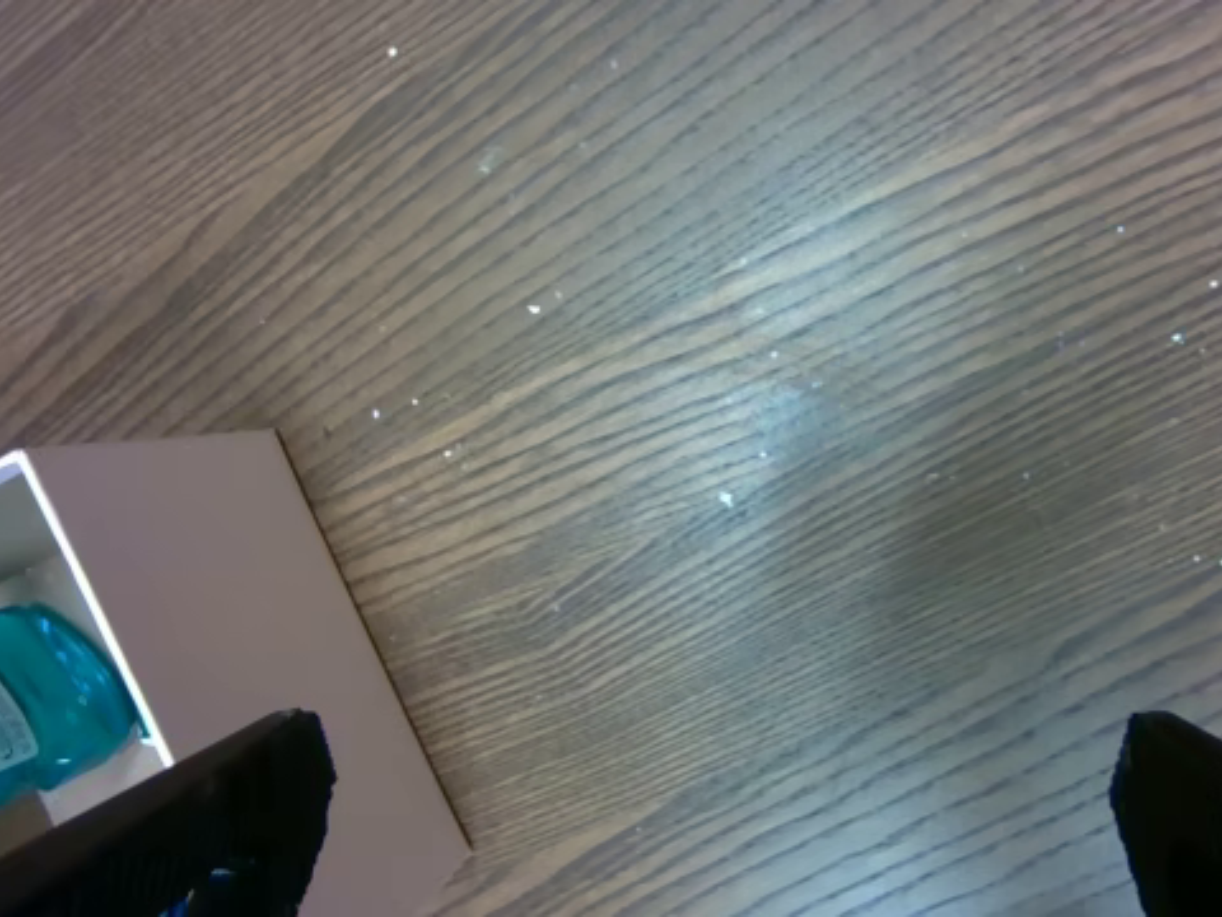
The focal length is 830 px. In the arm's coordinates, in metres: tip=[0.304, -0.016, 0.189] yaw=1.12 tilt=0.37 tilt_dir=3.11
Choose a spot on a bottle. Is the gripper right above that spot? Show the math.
Bottle: pixel (19, 709)
Spot straight below the gripper: (802, 504)
Error right in the picture ≈ -0.293 m
Error up in the picture ≈ -0.082 m
Picture right, in the arm's axes = (cos(yaw), sin(yaw)) = (cos(1.12), sin(1.12)) = (0.436, 0.900)
Picture up, in the arm's axes = (-sin(yaw), cos(yaw)) = (-0.900, 0.436)
Move = error right × picture right + error up × picture up = -0.293 × (0.436, 0.900) + (-0.082) × (-0.900, 0.436) = (-0.054, -0.299) m
Goal = tip + move = (0.304, -0.016) + (-0.054, -0.299) = (0.250, -0.315) m
Distance to move = √((-0.054)² + (-0.299)²) = 0.304 m
Lined up (within 0.02 m)? 0.304 ≥ 0.02, so no
